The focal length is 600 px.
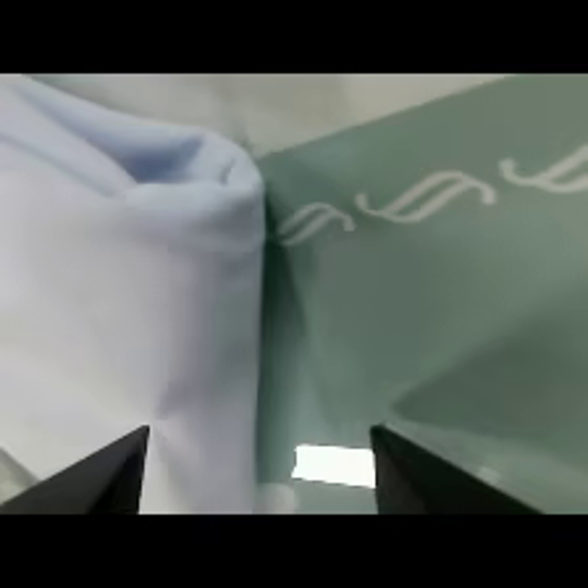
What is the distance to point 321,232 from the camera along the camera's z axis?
0.562 ft

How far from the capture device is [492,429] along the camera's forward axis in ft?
0.527

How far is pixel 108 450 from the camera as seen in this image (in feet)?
0.559

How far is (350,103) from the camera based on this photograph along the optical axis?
0.150 m

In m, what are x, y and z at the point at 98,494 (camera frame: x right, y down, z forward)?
(-0.038, 0.041, 0.147)

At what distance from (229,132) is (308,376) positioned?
80 millimetres

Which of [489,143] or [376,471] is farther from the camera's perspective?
[376,471]

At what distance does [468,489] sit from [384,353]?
45mm

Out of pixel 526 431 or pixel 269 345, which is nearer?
pixel 526 431

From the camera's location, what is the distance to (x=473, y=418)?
0.535 feet

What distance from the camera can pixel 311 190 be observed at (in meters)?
0.168

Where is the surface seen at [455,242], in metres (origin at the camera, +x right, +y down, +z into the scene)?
(0.049, -0.021, 0.147)

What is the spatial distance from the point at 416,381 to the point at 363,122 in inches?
2.84

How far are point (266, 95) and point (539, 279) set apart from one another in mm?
85

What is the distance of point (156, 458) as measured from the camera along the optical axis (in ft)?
0.641

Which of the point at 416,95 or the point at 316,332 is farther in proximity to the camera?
the point at 316,332

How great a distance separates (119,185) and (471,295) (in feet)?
0.345

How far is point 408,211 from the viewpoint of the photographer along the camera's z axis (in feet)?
0.499

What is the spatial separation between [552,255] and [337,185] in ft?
0.186

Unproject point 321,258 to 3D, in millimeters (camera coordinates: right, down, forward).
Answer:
(19, -20, 175)

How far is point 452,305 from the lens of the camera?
0.155 m
